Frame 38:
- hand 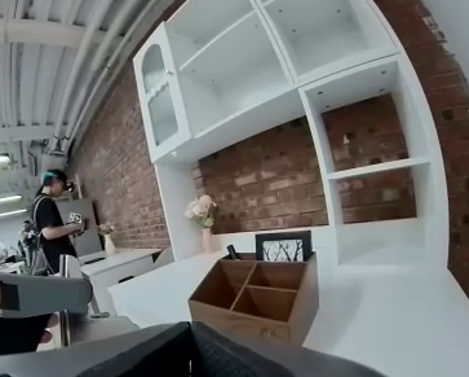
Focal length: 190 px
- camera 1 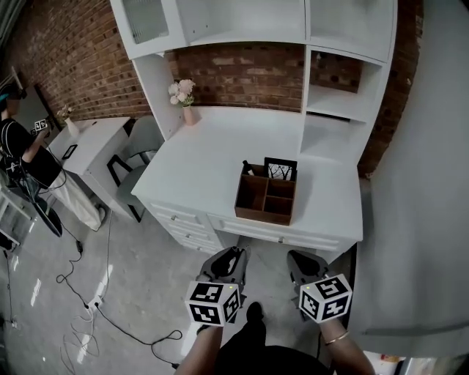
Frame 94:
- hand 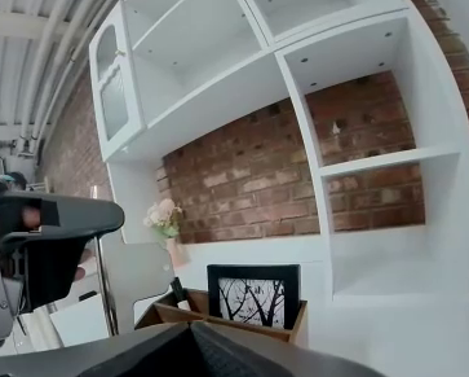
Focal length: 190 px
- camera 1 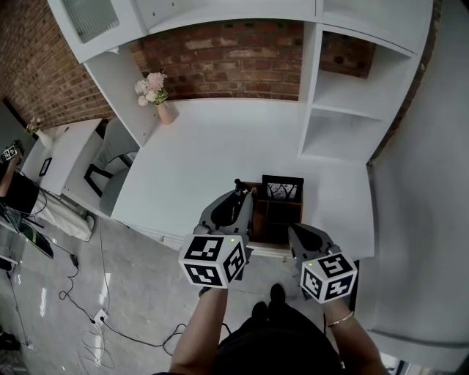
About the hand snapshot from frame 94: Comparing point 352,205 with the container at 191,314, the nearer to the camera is the container at 191,314.
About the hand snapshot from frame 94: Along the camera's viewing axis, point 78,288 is 85.9 cm out.
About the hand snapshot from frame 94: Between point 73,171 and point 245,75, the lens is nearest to point 245,75.
